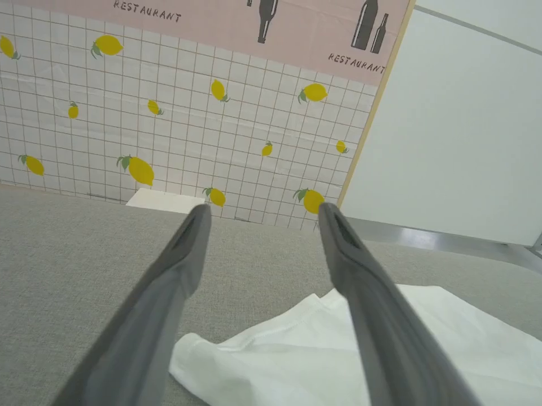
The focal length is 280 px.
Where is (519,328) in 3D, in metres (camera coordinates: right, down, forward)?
(0.317, 0.161, 0.361)

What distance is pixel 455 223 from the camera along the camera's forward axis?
129.5 cm

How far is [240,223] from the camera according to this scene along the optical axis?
43.9cm

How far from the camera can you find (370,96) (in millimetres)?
843

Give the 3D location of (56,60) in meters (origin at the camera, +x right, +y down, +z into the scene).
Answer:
(-0.600, -0.400, 0.703)

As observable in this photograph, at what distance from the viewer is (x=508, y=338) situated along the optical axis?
333 millimetres

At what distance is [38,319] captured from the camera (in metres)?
0.21

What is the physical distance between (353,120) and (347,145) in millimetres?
78

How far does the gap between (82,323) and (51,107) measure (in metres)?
0.83

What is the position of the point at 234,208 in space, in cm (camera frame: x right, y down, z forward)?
(-13.0, 1.7, 97.2)

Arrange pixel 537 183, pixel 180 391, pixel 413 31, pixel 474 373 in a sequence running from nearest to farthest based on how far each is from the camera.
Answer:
pixel 180 391 < pixel 474 373 < pixel 413 31 < pixel 537 183

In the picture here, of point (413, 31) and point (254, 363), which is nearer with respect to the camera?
point (254, 363)

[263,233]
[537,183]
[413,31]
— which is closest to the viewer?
[263,233]

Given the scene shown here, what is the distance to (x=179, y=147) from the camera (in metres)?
0.85

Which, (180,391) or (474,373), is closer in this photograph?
(180,391)

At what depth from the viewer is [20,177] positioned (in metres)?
0.85

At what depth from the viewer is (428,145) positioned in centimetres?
110.9

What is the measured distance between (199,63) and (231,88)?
11.1 centimetres

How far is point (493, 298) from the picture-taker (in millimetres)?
417

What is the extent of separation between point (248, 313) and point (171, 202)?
2.231 ft

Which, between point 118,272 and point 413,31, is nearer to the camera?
point 118,272

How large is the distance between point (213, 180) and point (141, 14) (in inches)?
19.89

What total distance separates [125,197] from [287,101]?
0.63m
